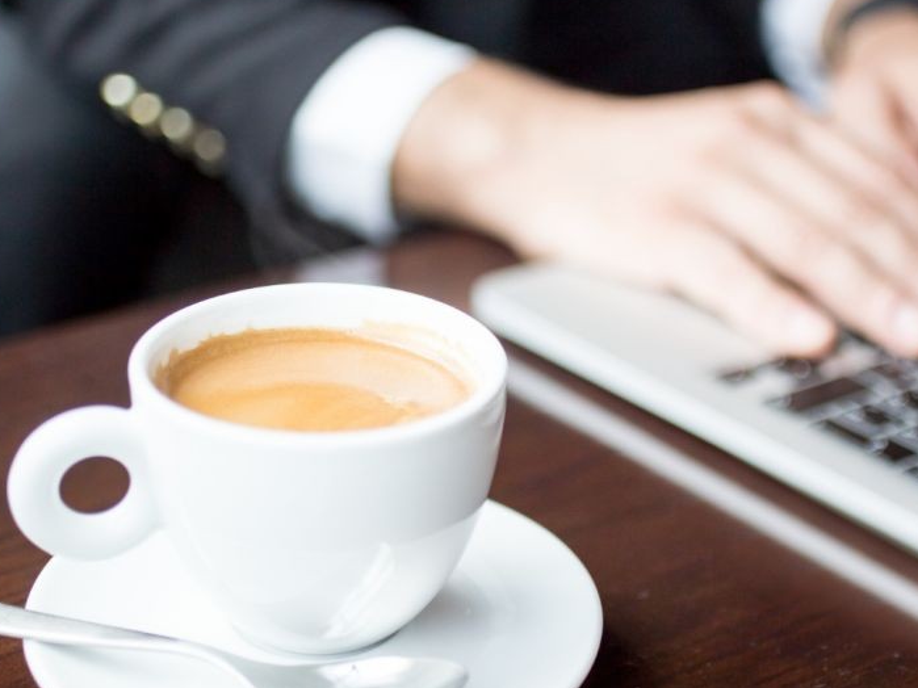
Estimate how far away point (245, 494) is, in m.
0.352
